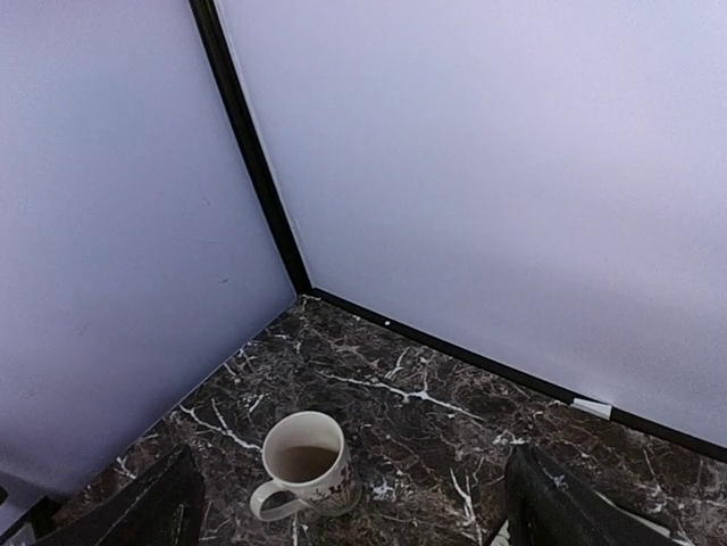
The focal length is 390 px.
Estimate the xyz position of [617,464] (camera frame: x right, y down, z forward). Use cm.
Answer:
(34.6, 24.9, 38.6)

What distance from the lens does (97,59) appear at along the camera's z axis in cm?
43.6

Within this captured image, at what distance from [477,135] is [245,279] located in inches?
21.14

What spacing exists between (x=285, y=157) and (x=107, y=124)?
1.022 feet

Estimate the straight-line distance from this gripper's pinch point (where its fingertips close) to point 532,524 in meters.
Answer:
0.049

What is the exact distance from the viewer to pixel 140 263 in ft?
1.932

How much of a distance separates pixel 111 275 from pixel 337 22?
50.9cm

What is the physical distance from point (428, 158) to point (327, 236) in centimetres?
29.7

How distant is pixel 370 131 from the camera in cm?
49.9

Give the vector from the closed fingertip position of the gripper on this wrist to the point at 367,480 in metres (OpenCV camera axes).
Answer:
(0.019, 0.224, 0.378)

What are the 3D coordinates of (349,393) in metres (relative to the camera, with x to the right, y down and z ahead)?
(-0.006, 0.188, 0.598)

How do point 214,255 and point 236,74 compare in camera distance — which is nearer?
point 236,74

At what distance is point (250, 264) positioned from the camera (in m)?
0.769

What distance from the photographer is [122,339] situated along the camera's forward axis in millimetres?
588

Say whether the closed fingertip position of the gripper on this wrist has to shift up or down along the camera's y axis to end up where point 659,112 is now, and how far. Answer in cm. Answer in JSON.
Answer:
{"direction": "up", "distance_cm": 19.5}

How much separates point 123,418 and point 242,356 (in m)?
0.267

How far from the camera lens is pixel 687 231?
0.934ft

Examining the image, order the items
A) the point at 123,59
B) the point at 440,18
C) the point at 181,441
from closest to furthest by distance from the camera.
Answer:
the point at 440,18
the point at 123,59
the point at 181,441

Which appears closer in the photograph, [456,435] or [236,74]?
[456,435]

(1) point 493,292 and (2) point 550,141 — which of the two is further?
(1) point 493,292

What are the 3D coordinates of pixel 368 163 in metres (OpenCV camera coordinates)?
(0.022, -0.157, 0.537)

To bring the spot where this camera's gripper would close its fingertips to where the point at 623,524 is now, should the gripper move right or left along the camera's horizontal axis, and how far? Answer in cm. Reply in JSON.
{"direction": "right", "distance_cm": 5.1}

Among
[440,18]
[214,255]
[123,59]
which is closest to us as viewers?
[440,18]

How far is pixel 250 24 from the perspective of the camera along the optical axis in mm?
509

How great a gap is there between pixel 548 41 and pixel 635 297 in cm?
29.2

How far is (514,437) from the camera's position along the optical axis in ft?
1.535

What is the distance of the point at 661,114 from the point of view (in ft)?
0.819
